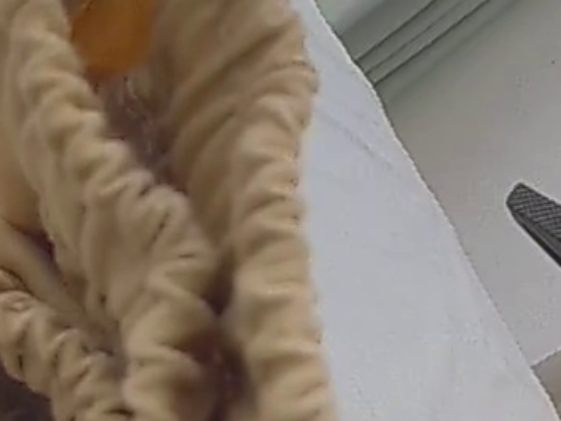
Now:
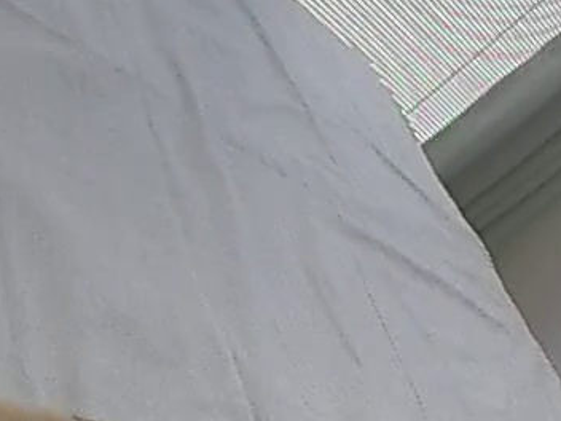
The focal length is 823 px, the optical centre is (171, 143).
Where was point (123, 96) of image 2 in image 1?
out of view
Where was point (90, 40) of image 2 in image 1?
out of view
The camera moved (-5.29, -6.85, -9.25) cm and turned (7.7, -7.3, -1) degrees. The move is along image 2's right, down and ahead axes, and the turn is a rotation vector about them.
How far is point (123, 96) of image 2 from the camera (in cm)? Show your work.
Match in image 1: out of view, so can't triangulate
Depth by eye ≈ 58.7 cm
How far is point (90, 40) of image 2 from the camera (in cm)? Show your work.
Match in image 1: out of view, so can't triangulate
Depth by eye ≈ 60.5 cm
